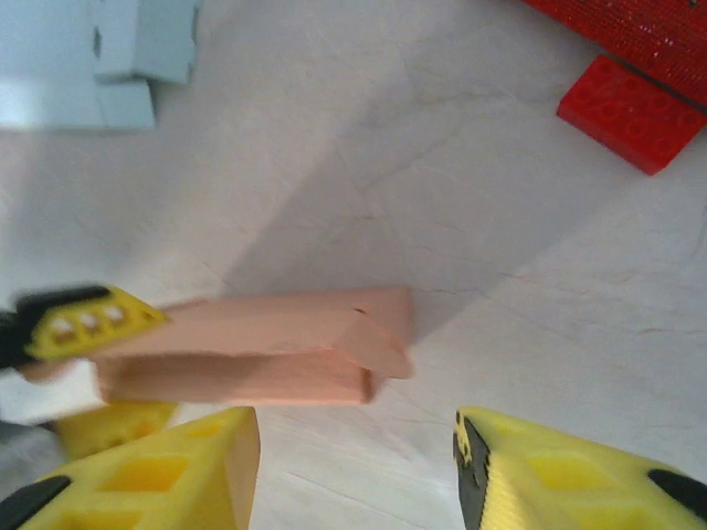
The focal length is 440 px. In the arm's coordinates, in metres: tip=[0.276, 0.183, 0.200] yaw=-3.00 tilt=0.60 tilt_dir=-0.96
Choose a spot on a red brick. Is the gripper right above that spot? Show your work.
Red brick: pixel (628, 113)
Going straight down, the gripper lands at: (443, 342)
Gap right in the picture ≈ 0.101 m
Gap up in the picture ≈ 0.123 m
Picture right, in the arm's axes = (cos(yaw), sin(yaw)) = (cos(-3.00), sin(-3.00)) = (-0.990, -0.141)
Picture up, in the arm's axes = (-sin(yaw), cos(yaw)) = (0.141, -0.990)
Move = gap right * picture right + gap up * picture up = 0.101 * (-0.990, -0.141) + 0.123 * (0.141, -0.990) = (-0.083, -0.136) m
Goal = tip + move = (0.276, 0.183) + (-0.083, -0.136) = (0.193, 0.047) m
Distance to move = sqrt((-0.083)^2 + (-0.136)^2) = 0.159 m
Lined up (within 0.02 m)? 0.159 >= 0.02, so no
